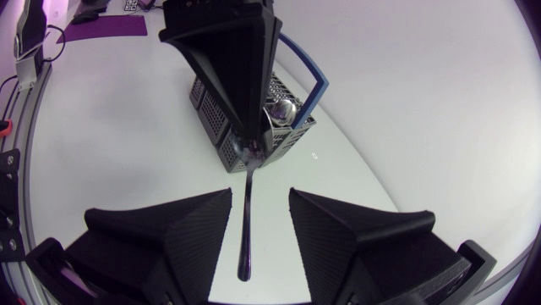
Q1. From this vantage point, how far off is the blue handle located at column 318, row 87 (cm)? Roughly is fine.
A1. Somewhere near 25 cm.

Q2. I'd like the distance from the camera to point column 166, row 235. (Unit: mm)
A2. Roughly 48 mm from the viewpoint.

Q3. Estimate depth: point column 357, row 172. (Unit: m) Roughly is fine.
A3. Roughly 0.57 m.

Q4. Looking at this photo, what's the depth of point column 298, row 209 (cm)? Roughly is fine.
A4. 11 cm.

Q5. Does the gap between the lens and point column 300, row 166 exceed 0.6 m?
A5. Nope.

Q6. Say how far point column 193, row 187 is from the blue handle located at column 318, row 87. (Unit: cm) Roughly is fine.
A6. Close to 24 cm.

